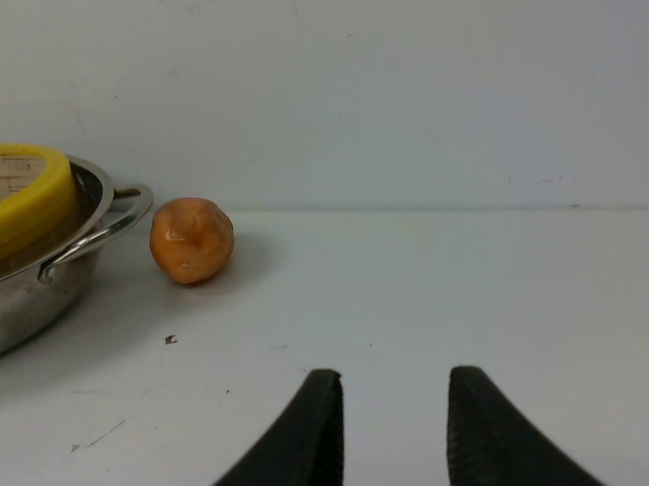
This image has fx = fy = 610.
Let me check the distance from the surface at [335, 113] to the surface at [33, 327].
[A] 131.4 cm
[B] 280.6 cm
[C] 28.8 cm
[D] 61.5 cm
C
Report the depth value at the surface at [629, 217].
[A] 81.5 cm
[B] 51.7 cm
B
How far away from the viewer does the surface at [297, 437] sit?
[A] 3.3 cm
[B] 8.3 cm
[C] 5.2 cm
B
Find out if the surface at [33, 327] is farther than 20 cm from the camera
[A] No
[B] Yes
B
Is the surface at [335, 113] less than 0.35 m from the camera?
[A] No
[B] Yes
A
